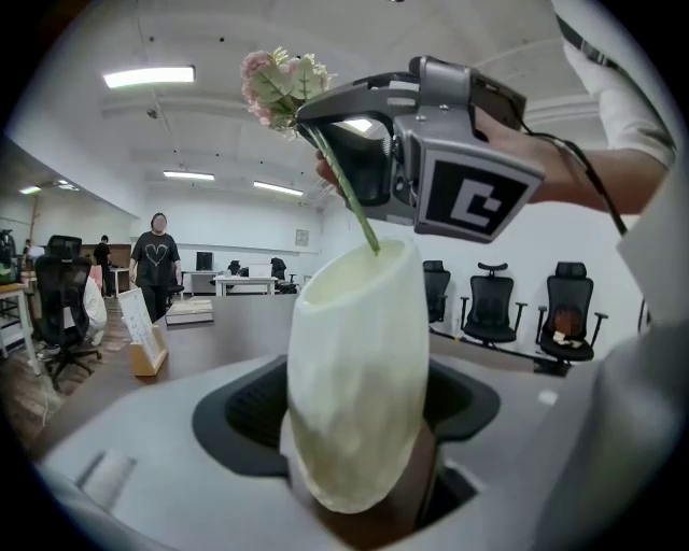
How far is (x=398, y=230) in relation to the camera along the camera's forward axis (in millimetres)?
2862

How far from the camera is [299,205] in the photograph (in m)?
4.962

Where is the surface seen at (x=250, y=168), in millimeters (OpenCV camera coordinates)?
(-2335, -2565, 3123)

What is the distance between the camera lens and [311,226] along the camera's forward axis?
533.0cm

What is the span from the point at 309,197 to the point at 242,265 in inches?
112.46

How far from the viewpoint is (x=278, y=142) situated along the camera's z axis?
255.6cm

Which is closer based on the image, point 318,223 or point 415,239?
point 415,239

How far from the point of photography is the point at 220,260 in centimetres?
390.4

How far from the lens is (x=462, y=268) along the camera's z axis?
1936mm

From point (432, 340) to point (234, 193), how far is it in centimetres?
550.7

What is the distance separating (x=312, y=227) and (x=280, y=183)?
73.09 inches

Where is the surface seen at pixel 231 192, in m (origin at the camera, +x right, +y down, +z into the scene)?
(-3.317, -2.389, 3.764)

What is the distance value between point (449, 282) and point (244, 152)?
4.638 metres

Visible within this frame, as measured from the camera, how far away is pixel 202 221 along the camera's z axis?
344.2 centimetres

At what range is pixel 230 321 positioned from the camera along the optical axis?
0.479 meters

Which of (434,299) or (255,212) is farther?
(255,212)

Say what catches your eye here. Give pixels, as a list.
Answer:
- stem [355,210]
- person [158,265]
- vase [361,344]

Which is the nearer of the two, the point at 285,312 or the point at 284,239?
the point at 285,312
